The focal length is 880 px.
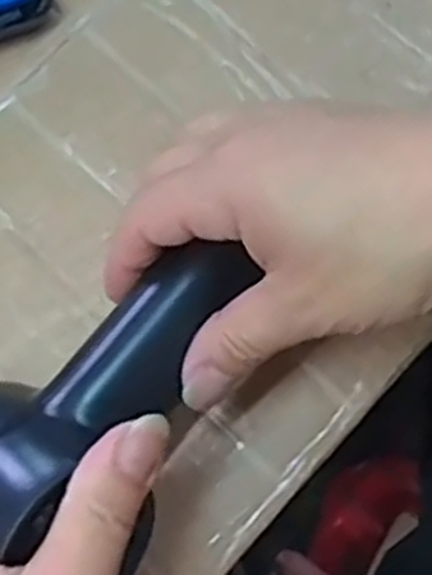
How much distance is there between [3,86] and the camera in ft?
1.24

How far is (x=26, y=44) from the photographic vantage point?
1.255 feet

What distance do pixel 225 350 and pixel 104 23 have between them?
0.554ft

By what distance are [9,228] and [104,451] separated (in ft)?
0.43

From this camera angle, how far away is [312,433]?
343 millimetres

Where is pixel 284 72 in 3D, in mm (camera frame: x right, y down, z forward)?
(29, -93, 372)

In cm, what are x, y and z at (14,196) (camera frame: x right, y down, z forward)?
(-8.3, -3.8, 36.7)

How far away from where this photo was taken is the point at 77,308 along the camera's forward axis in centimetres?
35.4

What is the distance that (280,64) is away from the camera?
1.225 feet

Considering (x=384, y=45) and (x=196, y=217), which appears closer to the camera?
(x=196, y=217)

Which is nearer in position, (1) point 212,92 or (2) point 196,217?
(2) point 196,217

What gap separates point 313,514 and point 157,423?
80.8 centimetres

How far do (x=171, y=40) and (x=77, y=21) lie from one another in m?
0.04

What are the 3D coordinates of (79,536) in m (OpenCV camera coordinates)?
(-0.037, 0.067, 0.257)

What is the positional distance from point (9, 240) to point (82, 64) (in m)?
0.08

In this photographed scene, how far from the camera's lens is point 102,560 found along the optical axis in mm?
258

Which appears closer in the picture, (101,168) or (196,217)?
(196,217)

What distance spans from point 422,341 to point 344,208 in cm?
11.0

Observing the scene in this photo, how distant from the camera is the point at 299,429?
0.34m

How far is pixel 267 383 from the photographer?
0.35m

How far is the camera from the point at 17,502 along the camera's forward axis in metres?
0.28
